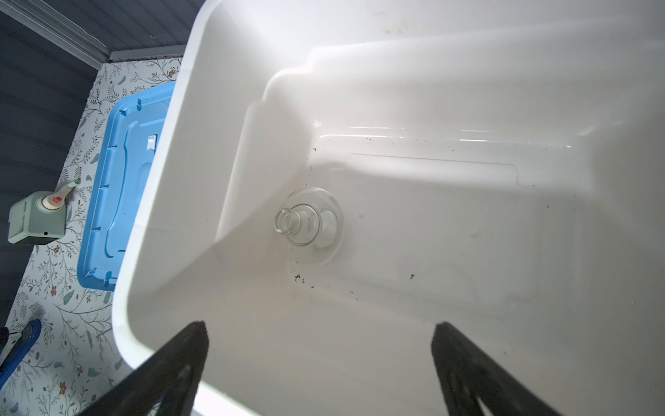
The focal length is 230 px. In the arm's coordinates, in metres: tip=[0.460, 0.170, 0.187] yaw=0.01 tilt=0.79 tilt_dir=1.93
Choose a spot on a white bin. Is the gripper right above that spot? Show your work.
White bin: pixel (474, 120)
Going straight down, the gripper lands at: (370, 294)
Gap right in the picture ≈ 0.116 m
Gap up in the picture ≈ 0.156 m
Picture right, in the arm's axes = (cos(yaw), sin(yaw)) = (cos(0.01), sin(0.01)) = (1.000, 0.010)
Picture up, in the arm's axes = (-sin(yaw), cos(yaw)) = (-0.010, 1.000)
Move = gap right × picture right + gap up × picture up = 0.116 × (1.000, 0.010) + 0.156 × (-0.010, 1.000) = (0.114, 0.157) m
Target = tip + move = (0.460, 0.170) + (0.114, 0.157) = (0.574, 0.327) m
Distance to move = √(0.114² + 0.157²) = 0.194 m
Lined up (within 0.02 m)? 0.194 ≥ 0.02, so no
